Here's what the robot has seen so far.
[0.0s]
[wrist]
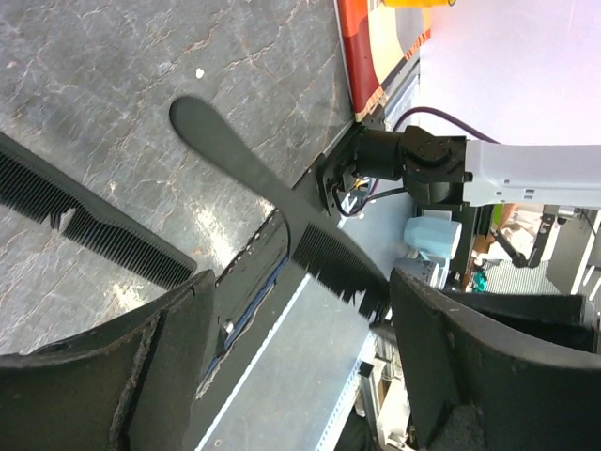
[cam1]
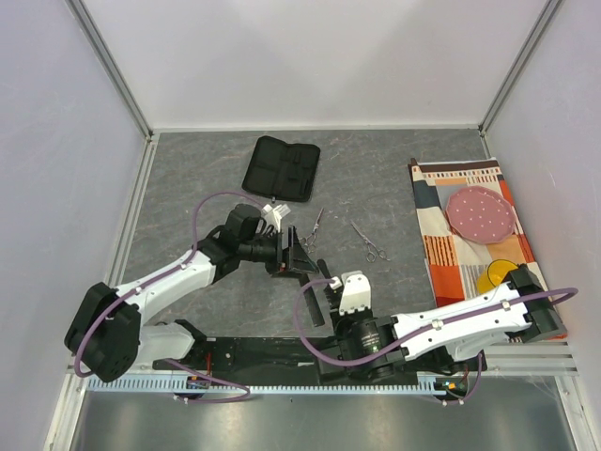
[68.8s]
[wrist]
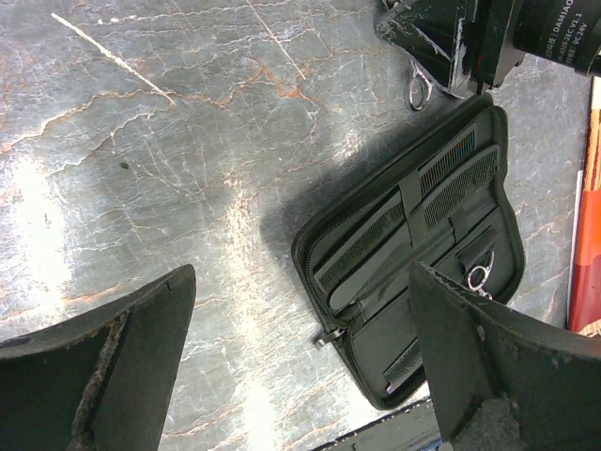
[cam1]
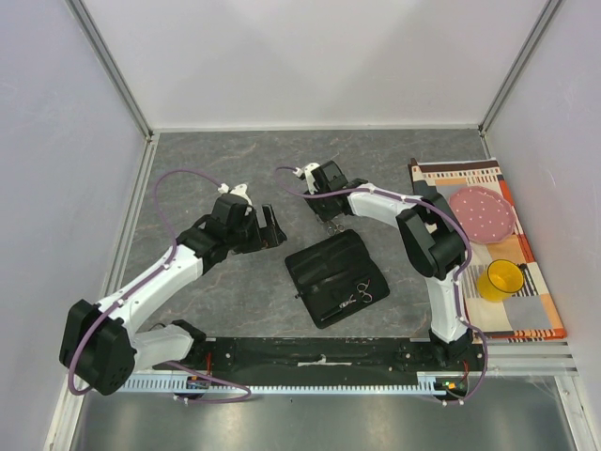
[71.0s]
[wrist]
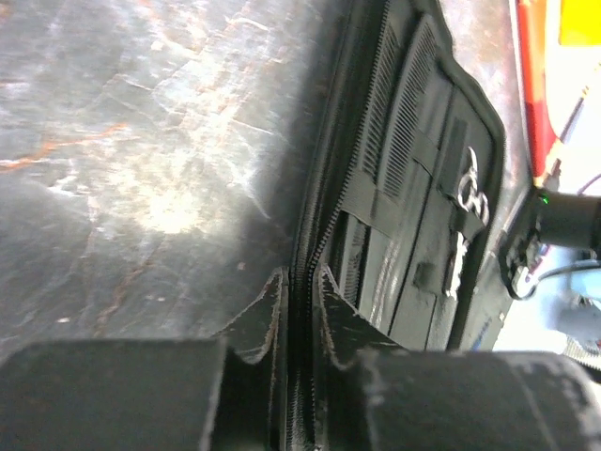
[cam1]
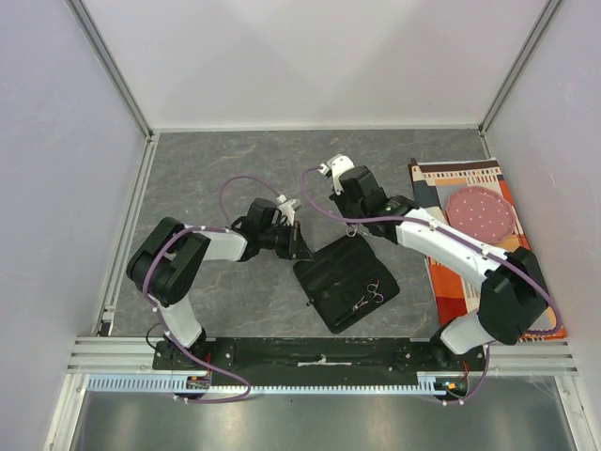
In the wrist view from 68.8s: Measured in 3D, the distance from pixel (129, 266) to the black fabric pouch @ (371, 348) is 21 centimetres.
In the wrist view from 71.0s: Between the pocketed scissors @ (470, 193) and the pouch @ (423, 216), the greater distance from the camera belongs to the pocketed scissors.
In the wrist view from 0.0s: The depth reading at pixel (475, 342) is 8 centimetres.
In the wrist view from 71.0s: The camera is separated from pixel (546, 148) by 41 centimetres.
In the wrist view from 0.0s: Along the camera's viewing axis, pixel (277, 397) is 46 centimetres out.
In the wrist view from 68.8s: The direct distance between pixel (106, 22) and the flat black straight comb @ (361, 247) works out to 21 centimetres.
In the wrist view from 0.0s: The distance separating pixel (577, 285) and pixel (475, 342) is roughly 111 centimetres.
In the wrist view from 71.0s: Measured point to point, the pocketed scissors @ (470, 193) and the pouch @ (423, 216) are 7 centimetres apart.
